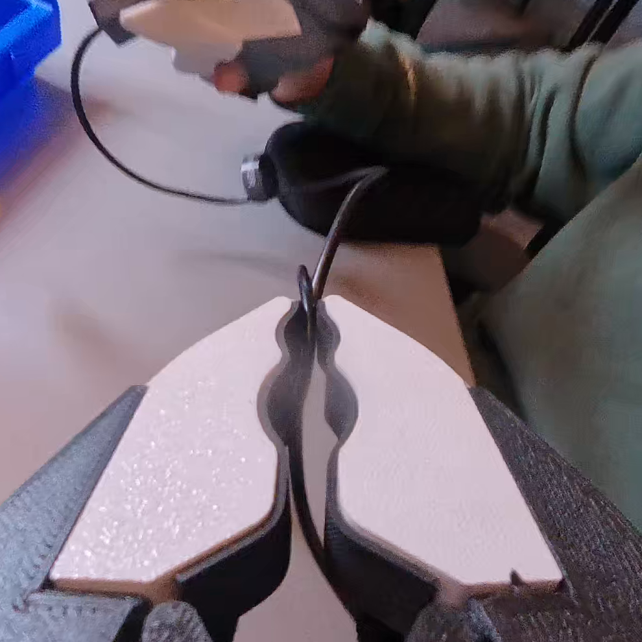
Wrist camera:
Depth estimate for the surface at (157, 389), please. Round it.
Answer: I'd estimate 9 cm.
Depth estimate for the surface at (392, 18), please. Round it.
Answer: I'd estimate 100 cm.
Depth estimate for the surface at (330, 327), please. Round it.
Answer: I'd estimate 11 cm.
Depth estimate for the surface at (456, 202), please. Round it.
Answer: I'd estimate 44 cm.
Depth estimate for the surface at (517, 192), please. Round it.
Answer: I'd estimate 47 cm.
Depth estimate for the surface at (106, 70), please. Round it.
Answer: I'd estimate 43 cm.
